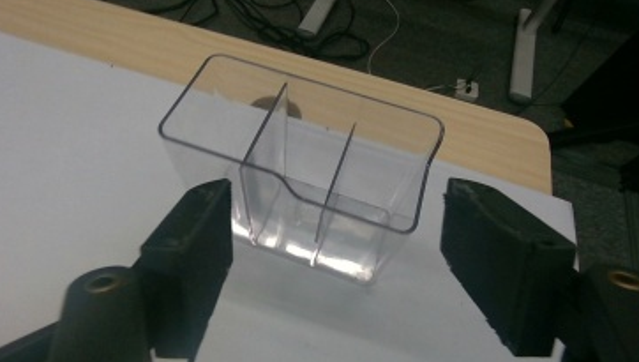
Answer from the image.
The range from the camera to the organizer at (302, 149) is 25 cm.
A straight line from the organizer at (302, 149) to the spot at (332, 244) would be 7 cm long.
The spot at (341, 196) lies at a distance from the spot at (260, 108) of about 9 cm.
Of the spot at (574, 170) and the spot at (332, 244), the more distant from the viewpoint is the spot at (574, 170).
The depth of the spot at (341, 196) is 28 cm.
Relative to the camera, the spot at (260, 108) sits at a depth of 23 cm.
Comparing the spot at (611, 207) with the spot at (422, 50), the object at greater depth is the spot at (422, 50).
